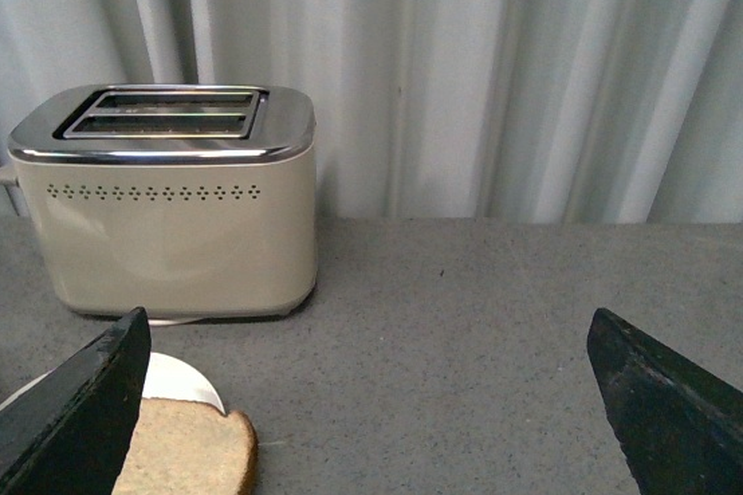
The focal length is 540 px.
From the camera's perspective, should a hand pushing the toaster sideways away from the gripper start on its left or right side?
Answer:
Right.
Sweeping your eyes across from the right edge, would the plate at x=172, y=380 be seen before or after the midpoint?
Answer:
After.
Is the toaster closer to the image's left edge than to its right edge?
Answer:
Yes.
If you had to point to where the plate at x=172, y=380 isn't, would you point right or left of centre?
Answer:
Right.
